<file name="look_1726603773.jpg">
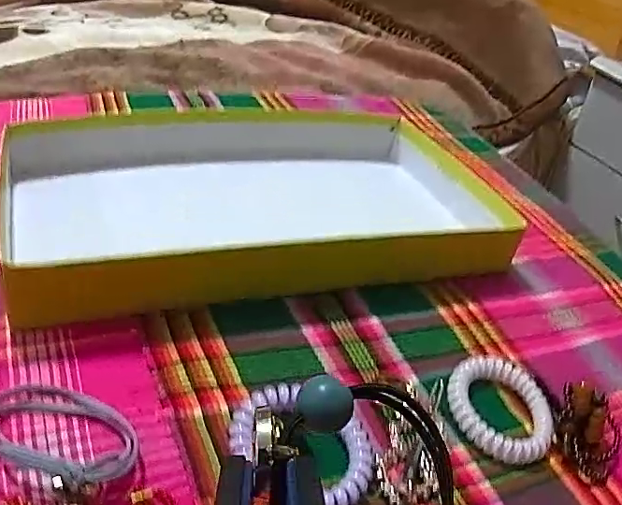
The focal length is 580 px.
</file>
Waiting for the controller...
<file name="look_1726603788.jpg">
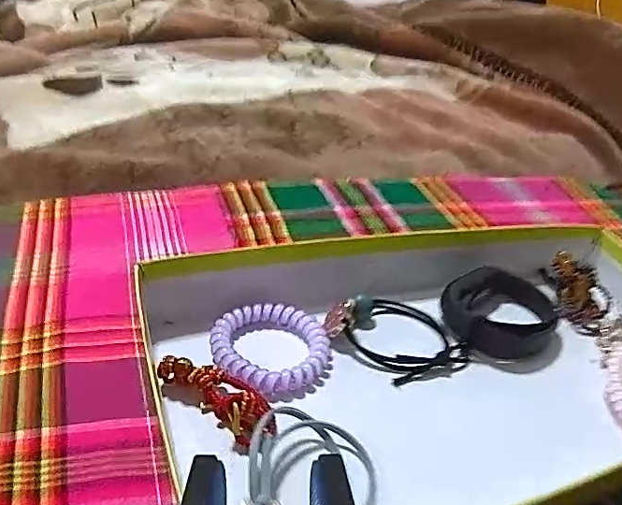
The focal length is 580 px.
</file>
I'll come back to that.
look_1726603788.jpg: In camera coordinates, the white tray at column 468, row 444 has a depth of twenty-two centimetres.
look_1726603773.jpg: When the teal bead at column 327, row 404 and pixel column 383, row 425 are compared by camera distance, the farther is pixel column 383, row 425.
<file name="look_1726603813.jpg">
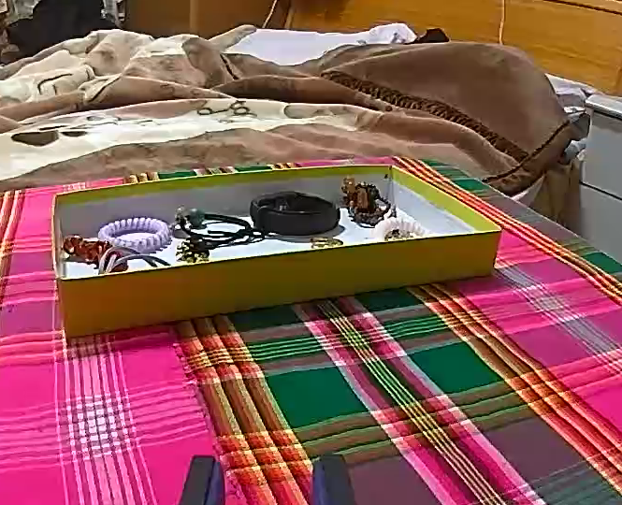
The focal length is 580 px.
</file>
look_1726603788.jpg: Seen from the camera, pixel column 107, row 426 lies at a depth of twenty centimetres.
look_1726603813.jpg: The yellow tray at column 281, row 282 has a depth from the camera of thirty-two centimetres.
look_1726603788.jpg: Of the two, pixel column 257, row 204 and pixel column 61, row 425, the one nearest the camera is pixel column 61, row 425.
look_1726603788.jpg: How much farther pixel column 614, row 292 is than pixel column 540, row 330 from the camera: seven centimetres.
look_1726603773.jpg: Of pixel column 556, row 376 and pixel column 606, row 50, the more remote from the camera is pixel column 606, row 50.
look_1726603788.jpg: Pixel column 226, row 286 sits twenty-six centimetres from the camera.
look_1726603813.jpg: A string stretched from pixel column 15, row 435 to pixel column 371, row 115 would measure ninety-six centimetres.
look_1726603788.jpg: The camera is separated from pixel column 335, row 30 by one hundred eight centimetres.
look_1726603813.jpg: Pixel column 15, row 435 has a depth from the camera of twenty-one centimetres.
